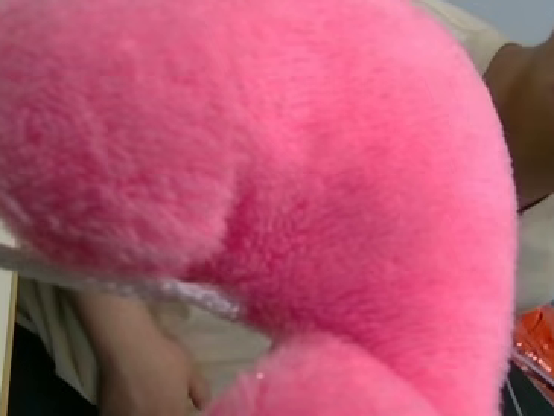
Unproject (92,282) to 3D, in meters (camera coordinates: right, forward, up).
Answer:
(-0.019, 0.063, -0.008)

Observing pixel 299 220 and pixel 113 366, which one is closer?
pixel 299 220

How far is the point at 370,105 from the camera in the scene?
6.1 cm

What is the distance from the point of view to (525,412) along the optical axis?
6.7 centimetres

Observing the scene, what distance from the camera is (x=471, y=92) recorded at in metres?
0.072

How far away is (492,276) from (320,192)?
0.021 metres

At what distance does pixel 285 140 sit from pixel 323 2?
0.018 m

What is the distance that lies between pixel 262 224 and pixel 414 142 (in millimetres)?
18

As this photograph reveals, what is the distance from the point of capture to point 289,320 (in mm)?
61

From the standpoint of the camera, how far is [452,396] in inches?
2.22

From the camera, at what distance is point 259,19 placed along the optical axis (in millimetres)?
62

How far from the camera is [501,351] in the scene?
0.063 meters

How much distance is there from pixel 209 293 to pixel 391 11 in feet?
0.127

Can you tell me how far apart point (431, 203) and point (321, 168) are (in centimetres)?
1.2

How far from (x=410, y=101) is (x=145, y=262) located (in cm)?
3.1

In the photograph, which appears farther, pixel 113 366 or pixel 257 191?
pixel 113 366

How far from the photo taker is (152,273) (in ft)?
0.191

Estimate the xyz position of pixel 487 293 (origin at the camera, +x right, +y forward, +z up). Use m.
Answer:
(0.022, 0.062, -0.009)

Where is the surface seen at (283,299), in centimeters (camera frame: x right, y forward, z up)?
(0.1, 6.0, -0.9)

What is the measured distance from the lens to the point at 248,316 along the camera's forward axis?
0.064 metres
